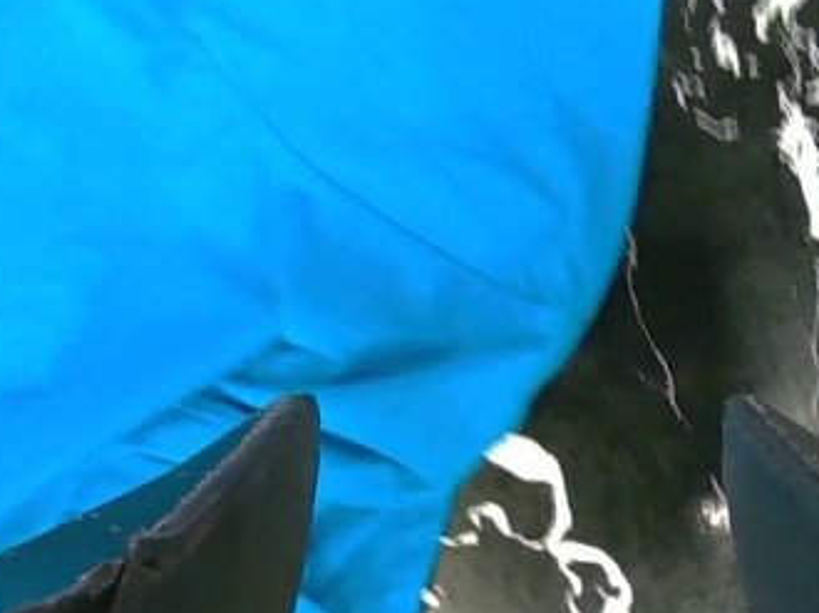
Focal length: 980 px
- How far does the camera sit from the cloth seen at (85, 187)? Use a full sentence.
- The range from the camera to the cloth seen at (85, 187) is 30.6 cm.
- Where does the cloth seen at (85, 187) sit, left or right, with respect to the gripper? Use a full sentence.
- With respect to the fingers, the cloth seen at (85, 187) is located on the left.
